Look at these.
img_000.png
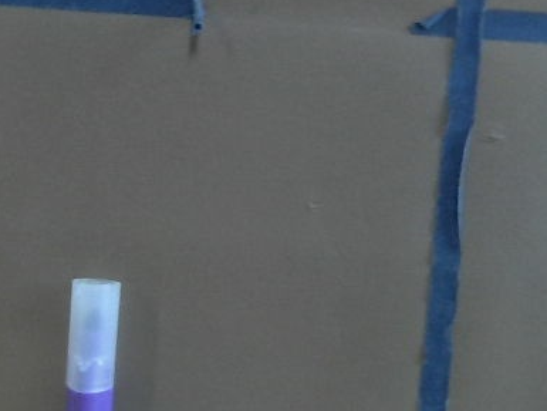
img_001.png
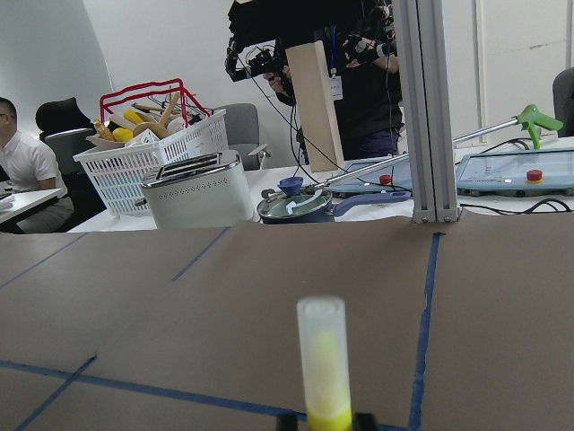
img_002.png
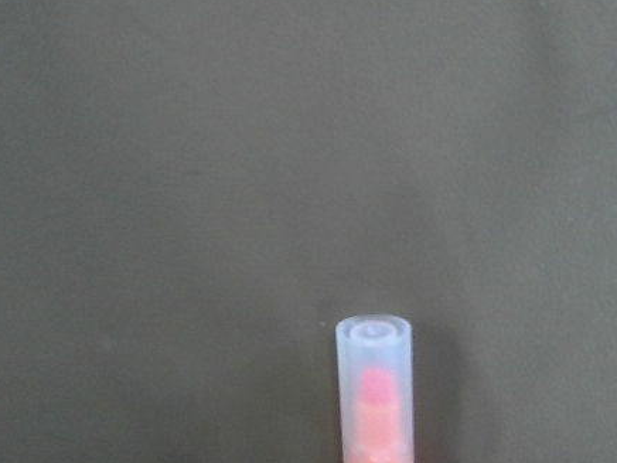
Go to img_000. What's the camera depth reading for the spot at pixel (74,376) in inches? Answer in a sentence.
I'd say 8.3 inches.
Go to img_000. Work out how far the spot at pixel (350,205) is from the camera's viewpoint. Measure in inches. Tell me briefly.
8.3 inches or so.
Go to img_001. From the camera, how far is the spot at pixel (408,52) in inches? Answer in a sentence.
The spot at pixel (408,52) sits about 21.8 inches away.
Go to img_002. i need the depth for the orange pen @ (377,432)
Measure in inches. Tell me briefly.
5.5 inches or so.
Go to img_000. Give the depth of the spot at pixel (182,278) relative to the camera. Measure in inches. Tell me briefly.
Around 8.2 inches.
